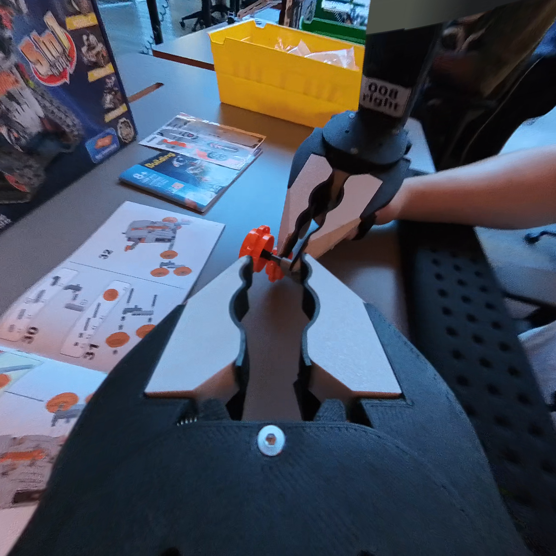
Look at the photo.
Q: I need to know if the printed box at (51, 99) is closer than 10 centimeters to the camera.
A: No.
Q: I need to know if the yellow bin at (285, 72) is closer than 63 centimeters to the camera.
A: Yes.
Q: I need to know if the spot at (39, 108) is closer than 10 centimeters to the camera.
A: No.
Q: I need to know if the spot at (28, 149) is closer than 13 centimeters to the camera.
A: No.
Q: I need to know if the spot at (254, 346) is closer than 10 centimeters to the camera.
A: No.
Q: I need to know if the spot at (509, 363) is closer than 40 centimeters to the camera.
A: Yes.
